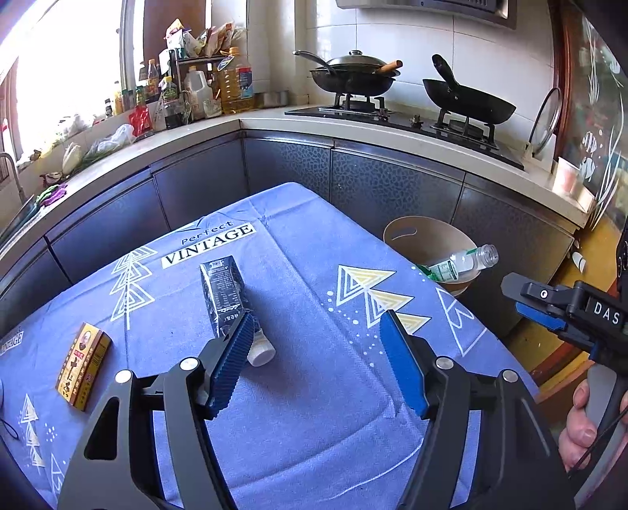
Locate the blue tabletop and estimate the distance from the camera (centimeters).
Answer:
(314, 412), 20.1 centimeters

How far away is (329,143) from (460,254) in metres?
0.47

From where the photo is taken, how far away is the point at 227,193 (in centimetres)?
87.3

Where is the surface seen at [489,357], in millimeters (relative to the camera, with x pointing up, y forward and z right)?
(-124, 224, 216)

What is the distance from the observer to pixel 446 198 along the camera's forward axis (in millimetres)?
549

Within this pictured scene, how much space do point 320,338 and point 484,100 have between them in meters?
0.71

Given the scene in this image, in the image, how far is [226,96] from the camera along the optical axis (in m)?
0.86

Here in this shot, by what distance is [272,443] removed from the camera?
0.574 feet

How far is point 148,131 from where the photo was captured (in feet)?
2.58

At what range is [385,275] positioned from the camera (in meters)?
0.33

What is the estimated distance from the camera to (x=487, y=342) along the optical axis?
0.24 metres

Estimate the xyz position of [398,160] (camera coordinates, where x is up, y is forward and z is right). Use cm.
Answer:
(25.2, 56.9, 21.7)

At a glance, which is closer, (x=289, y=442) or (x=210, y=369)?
(x=210, y=369)

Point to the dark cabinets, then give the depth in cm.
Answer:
[275,169], 81.8 cm

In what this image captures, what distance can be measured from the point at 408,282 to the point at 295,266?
0.523 feet

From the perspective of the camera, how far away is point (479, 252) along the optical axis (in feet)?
1.18

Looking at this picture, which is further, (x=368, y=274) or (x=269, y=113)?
(x=269, y=113)

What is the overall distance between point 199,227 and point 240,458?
0.39 metres

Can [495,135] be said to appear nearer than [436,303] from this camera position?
No
